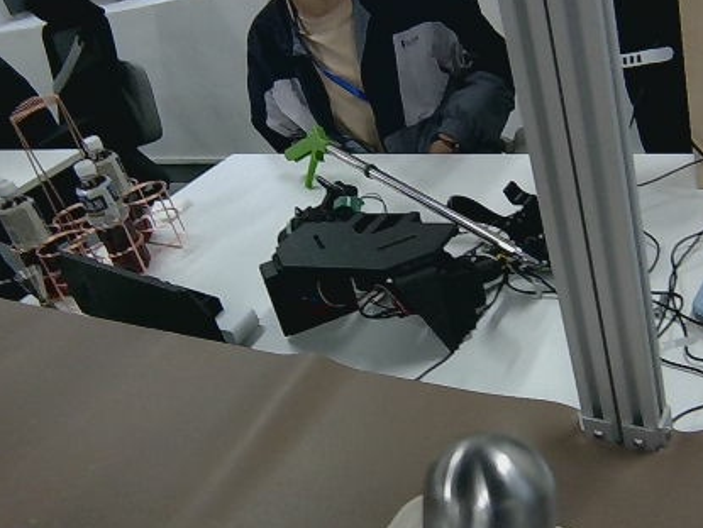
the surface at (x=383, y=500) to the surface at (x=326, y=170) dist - 1.01 m
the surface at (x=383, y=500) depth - 0.66 m
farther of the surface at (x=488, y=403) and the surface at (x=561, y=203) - the surface at (x=488, y=403)
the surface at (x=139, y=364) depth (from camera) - 0.96 m
